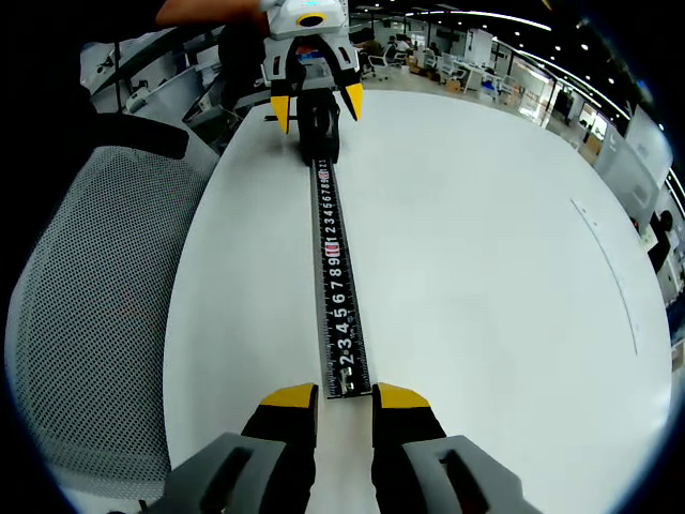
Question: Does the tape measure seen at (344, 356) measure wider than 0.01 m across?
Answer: Yes

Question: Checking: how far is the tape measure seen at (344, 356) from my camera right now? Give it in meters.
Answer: 0.131

